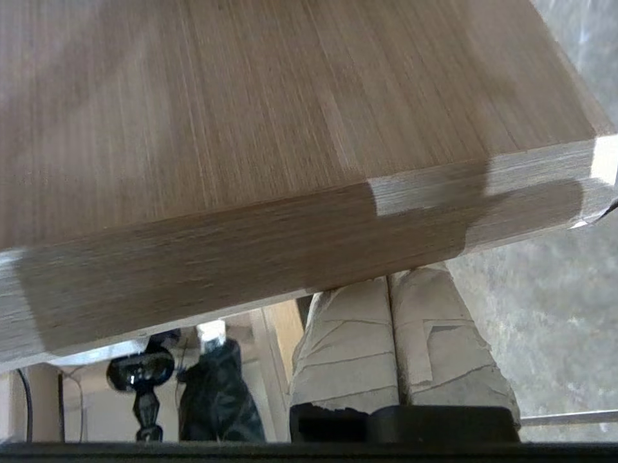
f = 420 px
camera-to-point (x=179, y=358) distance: 1.42 m.
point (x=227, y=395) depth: 1.40 m.
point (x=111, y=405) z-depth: 1.41 m.
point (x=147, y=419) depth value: 1.20 m.
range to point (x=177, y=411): 1.35 m.
